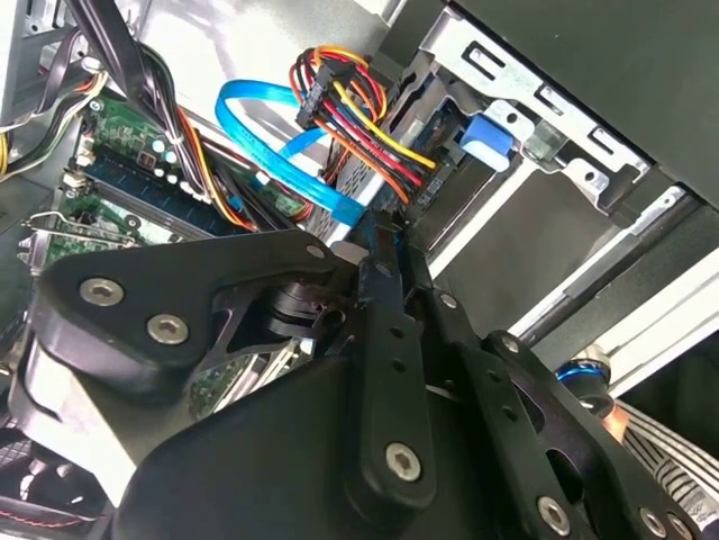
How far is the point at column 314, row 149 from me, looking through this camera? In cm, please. 30.7 cm.
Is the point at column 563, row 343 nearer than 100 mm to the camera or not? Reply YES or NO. NO.
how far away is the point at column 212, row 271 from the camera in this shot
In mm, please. 87 mm.
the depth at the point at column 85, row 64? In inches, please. 9.2 in.
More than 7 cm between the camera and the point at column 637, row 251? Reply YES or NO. YES.
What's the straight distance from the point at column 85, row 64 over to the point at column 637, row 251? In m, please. 0.274 m.
